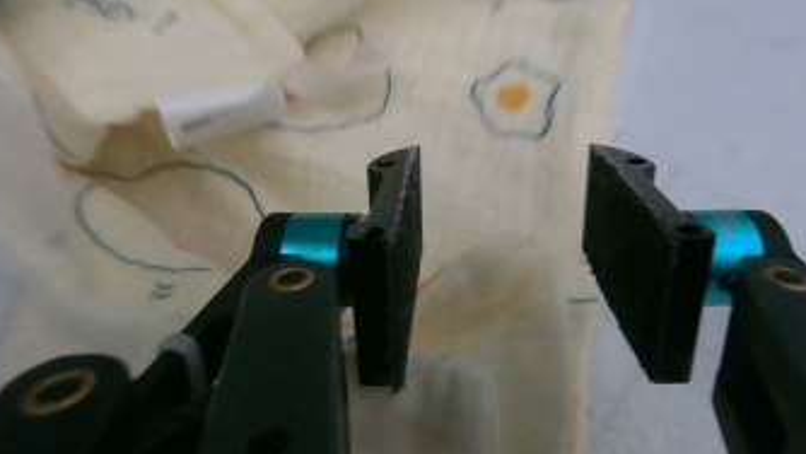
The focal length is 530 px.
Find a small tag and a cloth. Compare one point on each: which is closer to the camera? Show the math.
Small tag: pixel (203, 117), depth ~ 16.1 cm
Cloth: pixel (435, 44), depth ~ 19.4 cm
Comparison: 16.1 < 19.4
Closer: small tag
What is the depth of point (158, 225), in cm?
15.0
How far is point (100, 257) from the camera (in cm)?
13.6
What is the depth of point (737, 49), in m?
0.189
